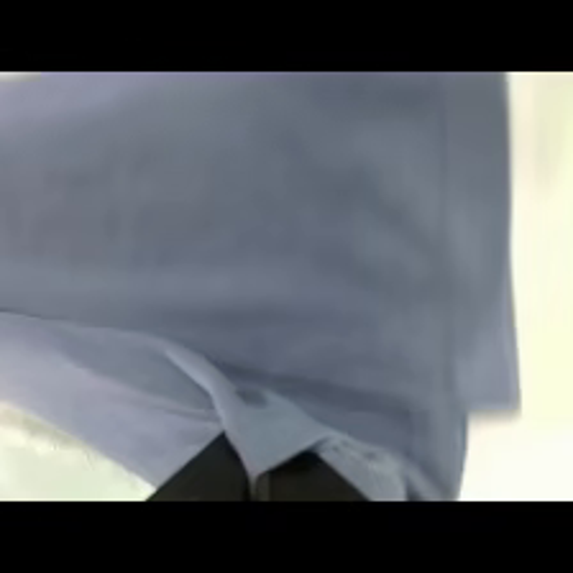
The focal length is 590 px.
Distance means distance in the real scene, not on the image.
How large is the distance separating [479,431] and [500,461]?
13 millimetres

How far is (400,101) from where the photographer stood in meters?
0.206

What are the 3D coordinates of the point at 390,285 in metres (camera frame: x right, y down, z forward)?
(0.054, -0.013, 0.225)

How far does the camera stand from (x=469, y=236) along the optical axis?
208mm

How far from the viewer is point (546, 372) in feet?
0.664

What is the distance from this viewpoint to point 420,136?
20.7 centimetres

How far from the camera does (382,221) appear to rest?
220mm

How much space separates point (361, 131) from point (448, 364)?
3.65 inches

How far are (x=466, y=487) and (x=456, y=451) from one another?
0.049 feet

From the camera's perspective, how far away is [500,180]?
198 millimetres

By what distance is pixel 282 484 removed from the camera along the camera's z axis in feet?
0.471

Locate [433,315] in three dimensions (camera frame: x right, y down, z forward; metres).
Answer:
(0.070, -0.001, 0.221)

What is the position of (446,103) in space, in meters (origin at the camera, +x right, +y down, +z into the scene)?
(0.067, -0.073, 0.200)

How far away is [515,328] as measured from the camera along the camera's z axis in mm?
206

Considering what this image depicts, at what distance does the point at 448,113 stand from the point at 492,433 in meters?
0.117

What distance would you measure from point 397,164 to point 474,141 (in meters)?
0.027

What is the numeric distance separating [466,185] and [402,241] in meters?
0.029

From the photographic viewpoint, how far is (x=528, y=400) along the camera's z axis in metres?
0.209
